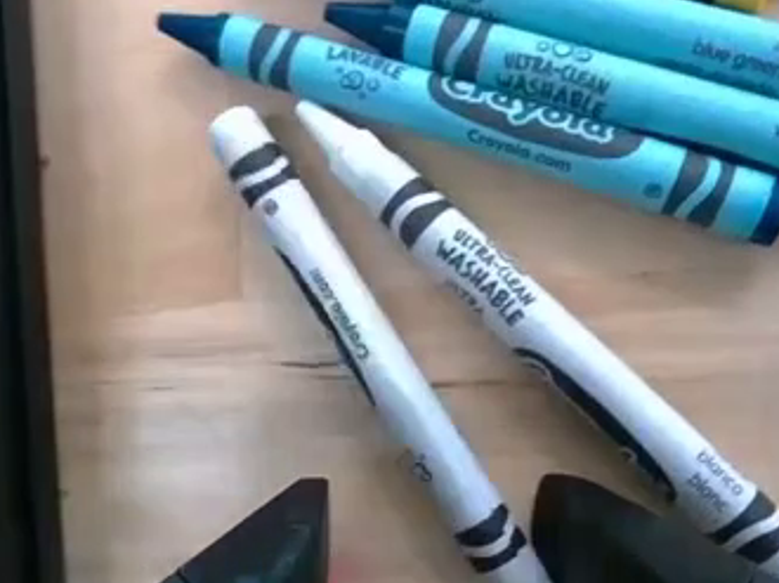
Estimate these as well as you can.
- gripper centering move for the blue crayon @ [629, 166]: right by 2 centimetres, then up by 5 centimetres
- the white crayon @ [714, 496] L/R of the jaws: right
- the blue crayon @ [629, 166] z-depth: 10 centimetres
